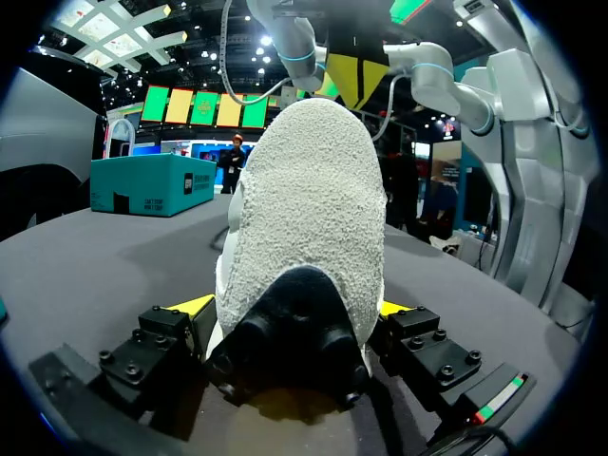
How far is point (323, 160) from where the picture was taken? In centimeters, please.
approximately 7.0 cm
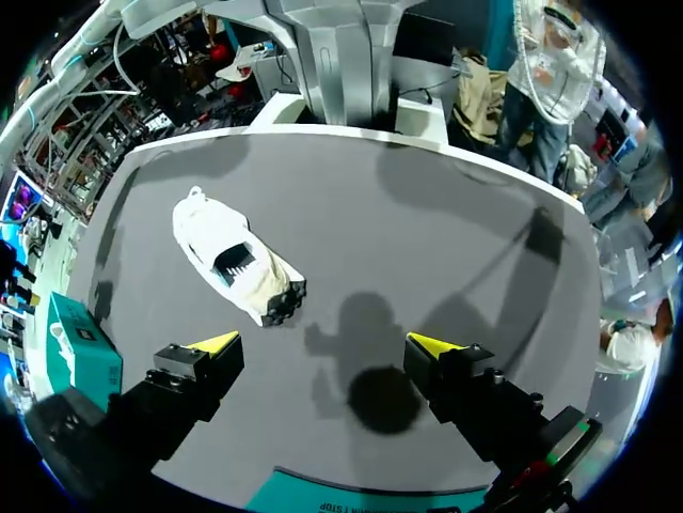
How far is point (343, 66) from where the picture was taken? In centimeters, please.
approximately 48.1 cm
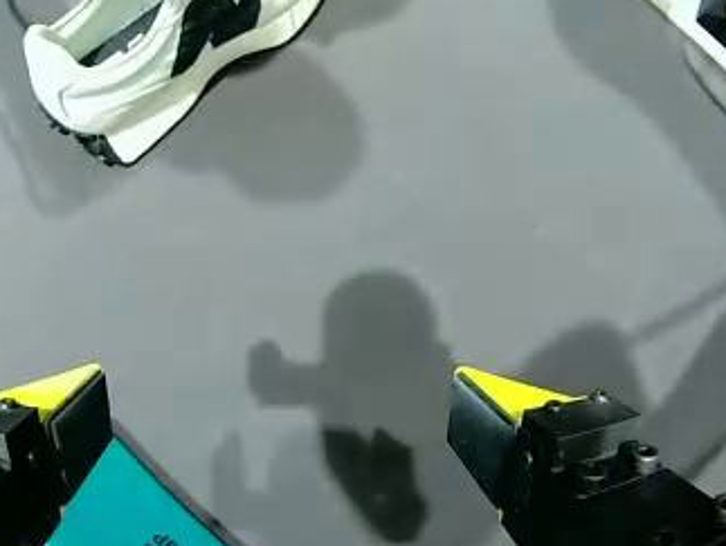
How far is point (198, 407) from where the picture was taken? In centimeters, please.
approximately 29.8 cm
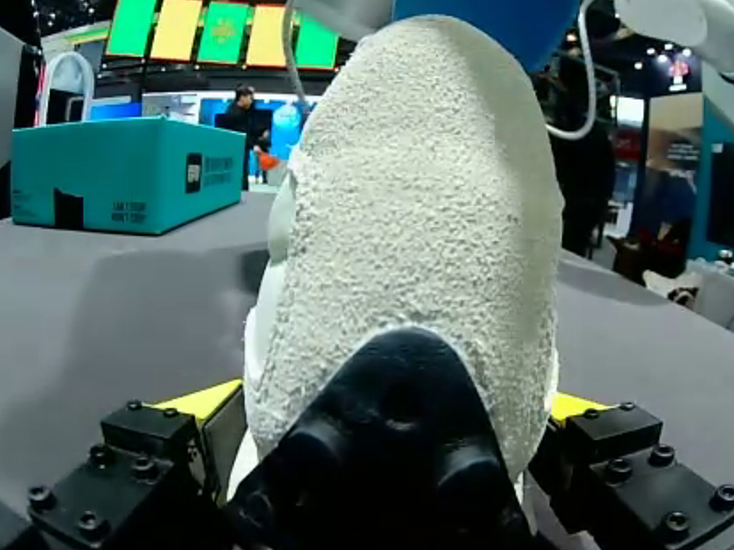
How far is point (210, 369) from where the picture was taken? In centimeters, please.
approximately 16.7 cm
